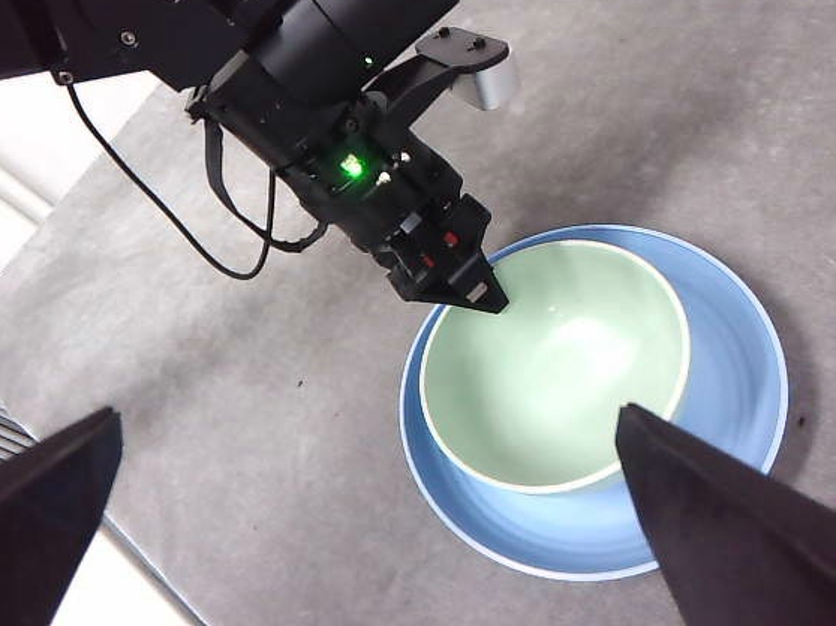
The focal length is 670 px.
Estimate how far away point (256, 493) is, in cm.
44.3
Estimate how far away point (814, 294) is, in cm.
34.9
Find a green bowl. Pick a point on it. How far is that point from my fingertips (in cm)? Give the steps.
Where the fingertips would meet: pixel (373, 426), depth ≈ 12.3 cm
Green bowl: pixel (552, 358), depth ≈ 38.5 cm
Forward = object depth - fingertip depth = 38.5 - 12.3 = 26.2 cm
Right of the fingertips ≈ 10.4 cm
Down from the fingertips ≈ 2.4 cm
Distance = √(forward² + right² + down²) = √(26.2² + 10.4² + 2.4²) = 28.3 cm
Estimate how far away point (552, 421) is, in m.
0.37
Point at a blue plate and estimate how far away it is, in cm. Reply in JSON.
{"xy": [734, 387], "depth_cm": 34.0}
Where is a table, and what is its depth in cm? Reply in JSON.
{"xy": [253, 403], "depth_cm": 48.6}
